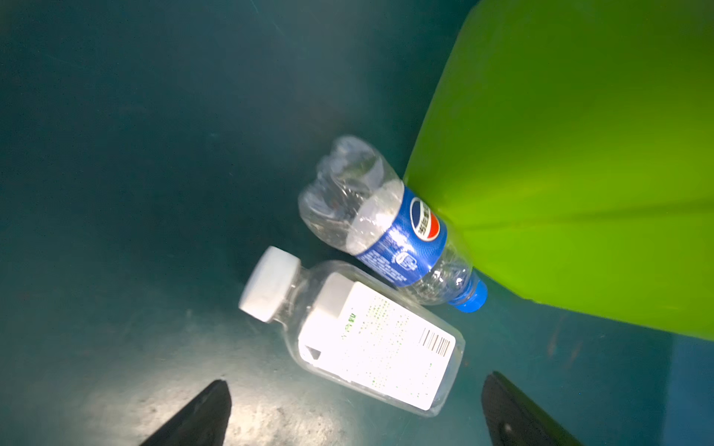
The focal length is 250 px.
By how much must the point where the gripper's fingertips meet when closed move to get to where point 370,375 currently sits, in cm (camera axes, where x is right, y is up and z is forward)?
(1.3, -2.9, 6.5)

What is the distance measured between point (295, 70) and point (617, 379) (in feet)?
1.85

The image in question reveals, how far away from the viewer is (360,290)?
155mm

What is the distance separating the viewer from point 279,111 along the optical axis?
0.18 m

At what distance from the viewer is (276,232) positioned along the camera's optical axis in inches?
6.89

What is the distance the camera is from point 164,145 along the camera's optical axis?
15.0 centimetres

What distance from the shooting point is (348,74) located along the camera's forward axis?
0.20 metres

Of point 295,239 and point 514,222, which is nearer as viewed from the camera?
point 514,222

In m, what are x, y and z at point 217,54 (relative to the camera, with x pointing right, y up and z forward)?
(-0.086, 0.113, 0.161)

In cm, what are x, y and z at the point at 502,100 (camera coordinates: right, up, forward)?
(8.5, 7.4, 14.0)

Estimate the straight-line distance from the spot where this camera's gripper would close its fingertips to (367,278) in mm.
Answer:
71

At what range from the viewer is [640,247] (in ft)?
0.36

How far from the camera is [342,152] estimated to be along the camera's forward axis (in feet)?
0.48

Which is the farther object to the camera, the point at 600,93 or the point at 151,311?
the point at 151,311

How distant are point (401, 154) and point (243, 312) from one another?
6.69 inches

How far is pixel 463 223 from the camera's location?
0.16m

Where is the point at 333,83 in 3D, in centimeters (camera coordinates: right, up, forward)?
(-1.4, 11.3, 19.2)

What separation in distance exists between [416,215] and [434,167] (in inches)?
1.89

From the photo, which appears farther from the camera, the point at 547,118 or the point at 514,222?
the point at 514,222

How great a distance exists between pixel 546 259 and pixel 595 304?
0.253 feet

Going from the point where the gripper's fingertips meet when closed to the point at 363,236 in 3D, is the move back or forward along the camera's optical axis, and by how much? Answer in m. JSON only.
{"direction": "forward", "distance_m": 0.051}

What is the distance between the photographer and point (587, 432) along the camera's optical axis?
33.4cm

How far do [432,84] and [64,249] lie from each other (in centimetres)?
28.4

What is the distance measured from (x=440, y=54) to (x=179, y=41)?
211 mm

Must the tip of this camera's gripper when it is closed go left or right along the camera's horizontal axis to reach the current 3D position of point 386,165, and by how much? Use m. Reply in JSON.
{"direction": "right", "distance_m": 0.022}
